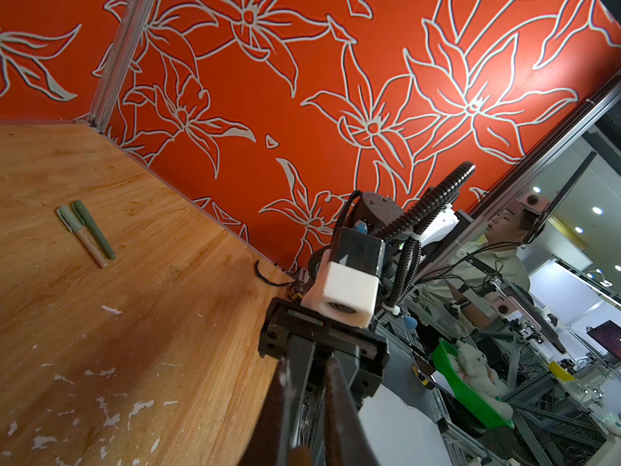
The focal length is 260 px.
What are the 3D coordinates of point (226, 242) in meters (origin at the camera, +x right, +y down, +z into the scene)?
(-0.227, 0.024, 0.701)

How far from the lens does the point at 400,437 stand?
0.601 meters

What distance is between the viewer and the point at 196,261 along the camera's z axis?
1.893 ft

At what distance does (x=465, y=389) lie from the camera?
1142 millimetres

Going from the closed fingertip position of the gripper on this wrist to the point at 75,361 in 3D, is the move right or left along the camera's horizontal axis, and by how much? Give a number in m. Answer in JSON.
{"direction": "left", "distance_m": 0.288}

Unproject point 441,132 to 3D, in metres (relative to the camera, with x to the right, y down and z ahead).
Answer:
(0.338, -0.245, 0.685)

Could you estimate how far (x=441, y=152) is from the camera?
70.4 cm

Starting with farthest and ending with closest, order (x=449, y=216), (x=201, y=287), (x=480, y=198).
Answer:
(x=480, y=198) > (x=201, y=287) > (x=449, y=216)

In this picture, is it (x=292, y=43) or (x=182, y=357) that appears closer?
(x=182, y=357)

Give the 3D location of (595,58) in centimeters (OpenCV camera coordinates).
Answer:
(64.3, -36.8, 60.1)

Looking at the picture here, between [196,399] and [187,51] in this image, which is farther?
[187,51]

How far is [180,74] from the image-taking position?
2.228ft

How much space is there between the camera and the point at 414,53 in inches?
24.56

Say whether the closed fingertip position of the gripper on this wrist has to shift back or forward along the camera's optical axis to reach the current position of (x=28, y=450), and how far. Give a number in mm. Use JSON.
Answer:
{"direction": "forward", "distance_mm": 152}

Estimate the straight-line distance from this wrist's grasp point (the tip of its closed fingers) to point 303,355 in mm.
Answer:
113

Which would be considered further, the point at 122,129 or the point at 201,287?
the point at 122,129

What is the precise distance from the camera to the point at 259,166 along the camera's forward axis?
756mm

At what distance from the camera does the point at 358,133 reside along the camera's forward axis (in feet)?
2.309

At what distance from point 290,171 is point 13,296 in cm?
59.3

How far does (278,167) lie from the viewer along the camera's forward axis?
753 mm

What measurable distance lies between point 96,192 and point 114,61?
37.0cm

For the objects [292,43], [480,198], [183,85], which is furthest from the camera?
[480,198]

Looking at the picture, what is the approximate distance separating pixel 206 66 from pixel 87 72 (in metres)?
0.287

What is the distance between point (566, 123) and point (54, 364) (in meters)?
1.055

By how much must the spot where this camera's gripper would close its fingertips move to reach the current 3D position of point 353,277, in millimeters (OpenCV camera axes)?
(29, -24, 58)

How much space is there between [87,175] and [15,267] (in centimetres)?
26.5

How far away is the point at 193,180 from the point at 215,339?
495 mm
